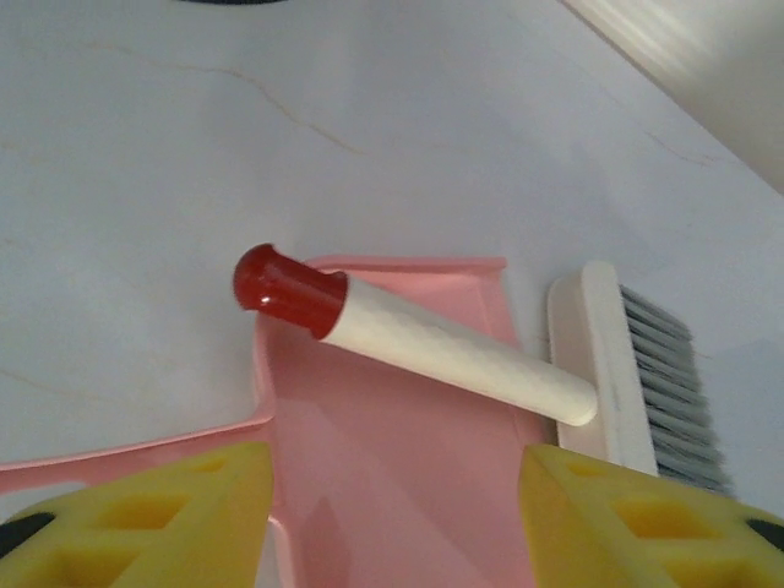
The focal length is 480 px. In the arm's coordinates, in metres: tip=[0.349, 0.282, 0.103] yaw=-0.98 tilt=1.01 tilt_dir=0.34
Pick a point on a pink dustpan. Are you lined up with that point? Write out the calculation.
Pink dustpan: at (404, 479)
Where the gripper would land if lowered vertically: (302, 501)
Gap right in the image ≈ 0.038 m
Gap up in the image ≈ 0.010 m
Image right, in the arm's axes = (cos(yaw), sin(yaw)) = (cos(-0.98), sin(-0.98)) = (0.557, -0.830)
Image up, in the arm's axes = (-sin(yaw), cos(yaw)) = (0.830, 0.557)
Move = gap right * image right + gap up * image up = 0.038 * (0.557, -0.830) + 0.010 * (0.830, 0.557) = (0.029, -0.026) m
New position = tip + move = (0.349, 0.282) + (0.029, -0.026) = (0.378, 0.256) m
Length of the move = sqrt(0.029^2 + (-0.026)^2) = 0.039 m
Lined up (within 0.02 m)? 0.039 >= 0.02, so no
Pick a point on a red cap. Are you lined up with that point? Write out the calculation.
Red cap: at (276, 288)
Where the gripper would land if lowered vertically: (302, 501)
Gap right in the image ≈ -0.024 m
Gap up in the image ≈ 0.052 m
Image right, in the arm's axes = (cos(yaw), sin(yaw)) = (cos(-0.98), sin(-0.98)) = (0.557, -0.830)
Image up, in the arm's axes = (-sin(yaw), cos(yaw)) = (0.830, 0.557)
Move = gap right * image right + gap up * image up = -0.024 * (0.557, -0.830) + 0.052 * (0.830, 0.557) = (0.030, 0.049) m
New position = tip + move = (0.349, 0.282) + (0.030, 0.049) = (0.379, 0.331) m
Length of the move = sqrt(0.030^2 + 0.049^2) = 0.057 m
Lined up (within 0.02 m)? 0.057 >= 0.02, so no
